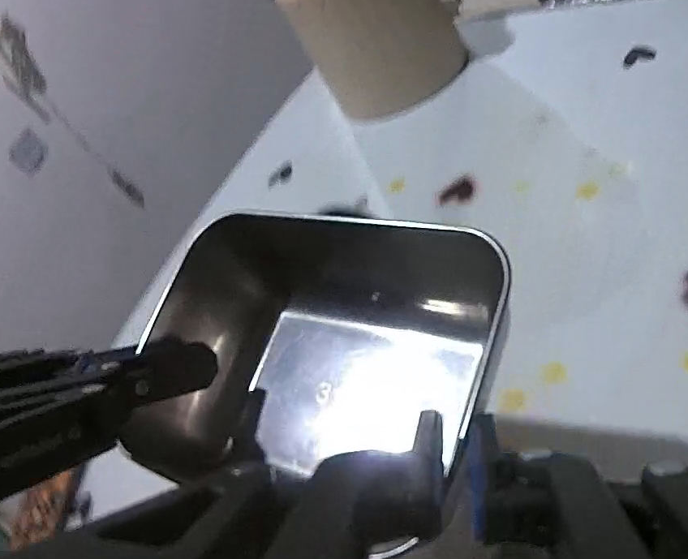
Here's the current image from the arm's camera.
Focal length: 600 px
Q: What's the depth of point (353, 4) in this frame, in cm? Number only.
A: 45.9
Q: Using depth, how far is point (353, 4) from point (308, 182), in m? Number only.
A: 0.176
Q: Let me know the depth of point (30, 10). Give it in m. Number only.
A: 0.839
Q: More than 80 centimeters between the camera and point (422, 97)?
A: no
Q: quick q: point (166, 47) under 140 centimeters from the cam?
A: yes
